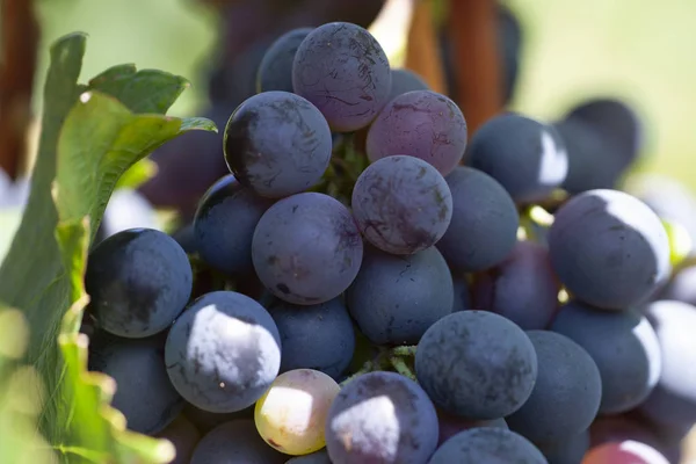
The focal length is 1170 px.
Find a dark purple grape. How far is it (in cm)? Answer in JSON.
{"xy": [608, 248], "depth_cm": 15.6}
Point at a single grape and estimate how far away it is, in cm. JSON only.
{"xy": [223, 352], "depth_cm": 13.5}
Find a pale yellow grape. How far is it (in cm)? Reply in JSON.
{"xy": [296, 411], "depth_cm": 13.7}
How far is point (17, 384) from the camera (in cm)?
14.6
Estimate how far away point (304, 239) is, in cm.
14.0
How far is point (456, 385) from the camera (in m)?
0.135
